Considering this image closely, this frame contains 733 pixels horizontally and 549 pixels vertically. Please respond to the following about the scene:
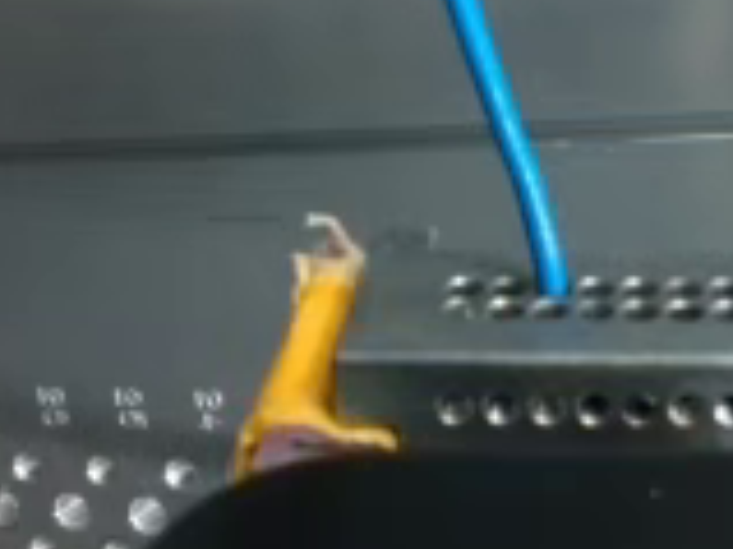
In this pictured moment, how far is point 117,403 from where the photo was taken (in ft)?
1.030

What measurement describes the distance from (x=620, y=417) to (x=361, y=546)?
3.5 centimetres

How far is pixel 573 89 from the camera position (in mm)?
244

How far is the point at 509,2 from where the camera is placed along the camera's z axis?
24.5cm

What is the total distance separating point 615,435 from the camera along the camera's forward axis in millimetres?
110

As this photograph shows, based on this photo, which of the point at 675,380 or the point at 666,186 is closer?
the point at 675,380

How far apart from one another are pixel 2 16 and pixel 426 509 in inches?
9.32

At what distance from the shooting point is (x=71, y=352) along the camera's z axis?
31.5 cm

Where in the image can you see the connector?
[587, 329]

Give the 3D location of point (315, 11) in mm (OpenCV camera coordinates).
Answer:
(-9, -49, 263)

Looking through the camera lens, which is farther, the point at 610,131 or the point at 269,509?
the point at 610,131

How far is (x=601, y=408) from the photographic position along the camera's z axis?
110mm

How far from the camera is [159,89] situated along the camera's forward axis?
0.933 ft

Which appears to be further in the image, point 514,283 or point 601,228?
point 601,228

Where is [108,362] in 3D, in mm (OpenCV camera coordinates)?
(-55, 19, 311)

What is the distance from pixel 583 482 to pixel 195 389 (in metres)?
0.225

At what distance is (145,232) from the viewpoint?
0.973 ft
